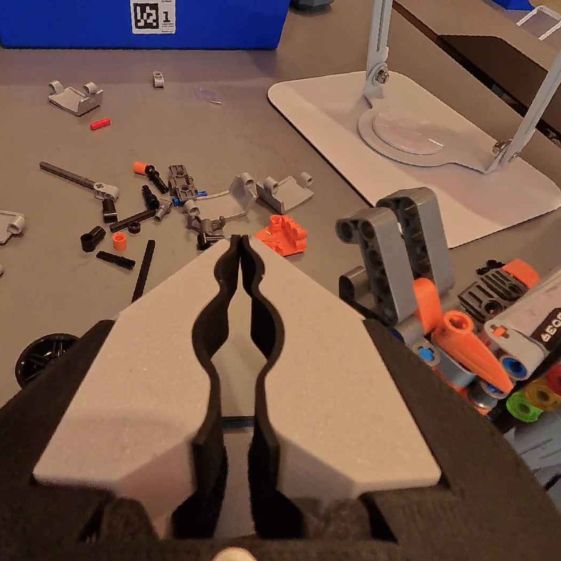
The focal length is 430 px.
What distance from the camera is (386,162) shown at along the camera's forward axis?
34.9 cm

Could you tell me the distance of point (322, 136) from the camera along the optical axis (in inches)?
14.06

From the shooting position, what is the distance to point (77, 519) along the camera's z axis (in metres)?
0.056

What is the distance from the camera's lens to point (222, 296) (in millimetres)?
102

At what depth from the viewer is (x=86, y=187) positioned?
0.271m

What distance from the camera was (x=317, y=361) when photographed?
86 millimetres

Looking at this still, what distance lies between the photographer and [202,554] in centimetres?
5.1

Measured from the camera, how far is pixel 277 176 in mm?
318

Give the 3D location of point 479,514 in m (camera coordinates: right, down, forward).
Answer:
(0.027, 0.033, 0.063)

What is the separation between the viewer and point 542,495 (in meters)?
0.067
